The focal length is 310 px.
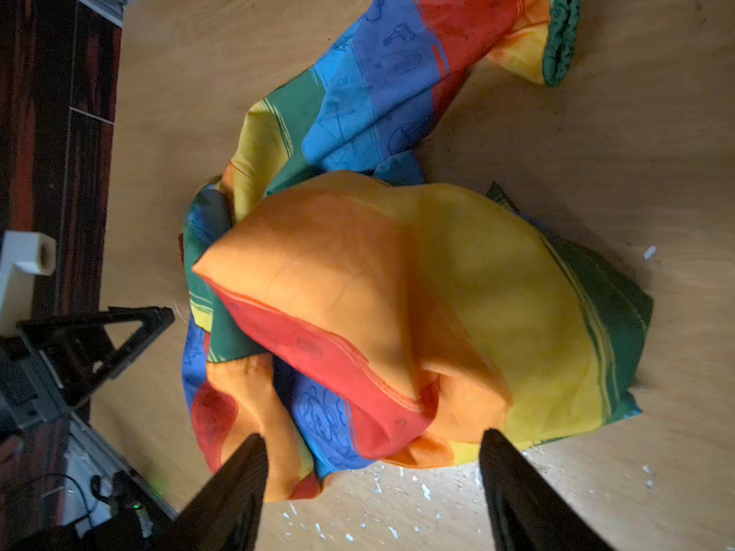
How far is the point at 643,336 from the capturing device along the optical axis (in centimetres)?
15.1

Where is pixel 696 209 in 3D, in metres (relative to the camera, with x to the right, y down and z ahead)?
(0.182, -0.034, 0.168)

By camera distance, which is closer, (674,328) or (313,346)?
(313,346)

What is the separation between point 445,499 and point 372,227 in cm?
22.5

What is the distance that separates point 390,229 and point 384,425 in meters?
0.08

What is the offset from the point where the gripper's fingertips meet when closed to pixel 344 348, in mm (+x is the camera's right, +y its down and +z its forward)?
(-8, -24, 21)

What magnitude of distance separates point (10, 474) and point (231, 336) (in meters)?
0.74

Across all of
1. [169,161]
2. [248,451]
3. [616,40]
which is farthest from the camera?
[169,161]

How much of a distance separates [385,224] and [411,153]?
14.4 cm

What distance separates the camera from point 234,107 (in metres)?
0.38

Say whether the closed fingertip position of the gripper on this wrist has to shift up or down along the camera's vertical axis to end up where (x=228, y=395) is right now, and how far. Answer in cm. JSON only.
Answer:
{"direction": "down", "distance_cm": 2.3}

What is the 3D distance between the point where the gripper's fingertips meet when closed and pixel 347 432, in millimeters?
78

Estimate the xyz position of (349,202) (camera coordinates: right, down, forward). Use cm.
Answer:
(-0.7, -2.6, 11.7)

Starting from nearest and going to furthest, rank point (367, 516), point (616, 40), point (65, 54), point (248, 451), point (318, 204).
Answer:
1. point (248, 451)
2. point (318, 204)
3. point (616, 40)
4. point (367, 516)
5. point (65, 54)

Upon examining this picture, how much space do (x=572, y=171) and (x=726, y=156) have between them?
0.07m

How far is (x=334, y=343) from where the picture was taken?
11.6 centimetres

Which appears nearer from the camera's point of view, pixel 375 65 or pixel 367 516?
pixel 375 65

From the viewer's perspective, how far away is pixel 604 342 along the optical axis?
0.459ft

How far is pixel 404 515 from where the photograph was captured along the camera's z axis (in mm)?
256

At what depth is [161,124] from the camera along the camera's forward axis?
46.4cm

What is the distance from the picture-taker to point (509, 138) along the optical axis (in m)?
0.22

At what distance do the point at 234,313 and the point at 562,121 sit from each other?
22.6 centimetres

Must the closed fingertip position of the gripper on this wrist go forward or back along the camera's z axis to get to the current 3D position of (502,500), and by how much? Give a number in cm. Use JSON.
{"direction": "back", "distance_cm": 2.5}

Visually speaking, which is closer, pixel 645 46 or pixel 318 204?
pixel 318 204

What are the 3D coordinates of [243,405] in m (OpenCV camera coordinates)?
(-0.074, 0.072, 0.184)

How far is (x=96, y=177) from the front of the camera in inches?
23.48

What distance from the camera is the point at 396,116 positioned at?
0.739 ft
